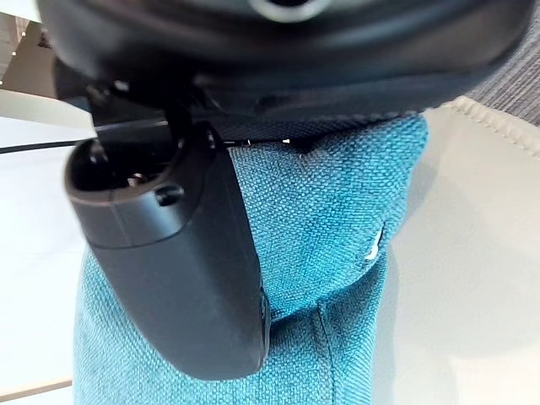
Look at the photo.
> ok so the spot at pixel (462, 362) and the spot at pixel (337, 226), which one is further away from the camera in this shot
spot at pixel (462, 362)
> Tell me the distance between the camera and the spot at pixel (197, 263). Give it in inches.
2.4
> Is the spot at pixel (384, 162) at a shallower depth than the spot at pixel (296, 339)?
Yes
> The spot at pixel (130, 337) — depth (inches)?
4.5
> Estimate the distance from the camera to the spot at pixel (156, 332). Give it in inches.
2.8
